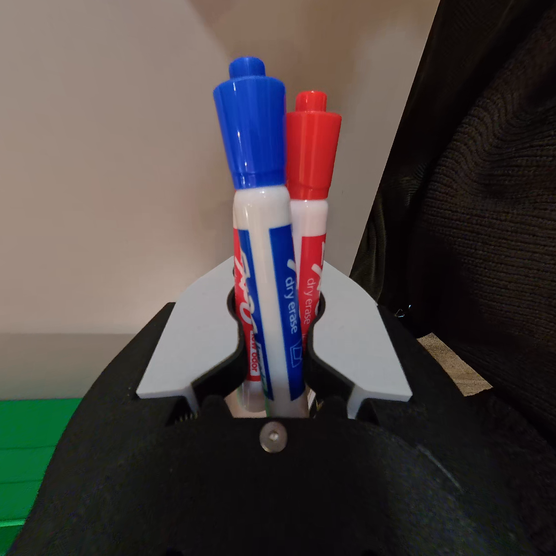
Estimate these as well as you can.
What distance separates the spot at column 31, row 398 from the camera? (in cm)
23.6 cm
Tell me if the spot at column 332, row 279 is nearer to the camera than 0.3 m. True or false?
true
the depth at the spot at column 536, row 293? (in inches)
6.9 in
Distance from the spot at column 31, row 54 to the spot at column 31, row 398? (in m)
0.291 m
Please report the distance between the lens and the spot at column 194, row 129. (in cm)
15.5 cm
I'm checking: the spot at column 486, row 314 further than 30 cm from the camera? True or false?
false
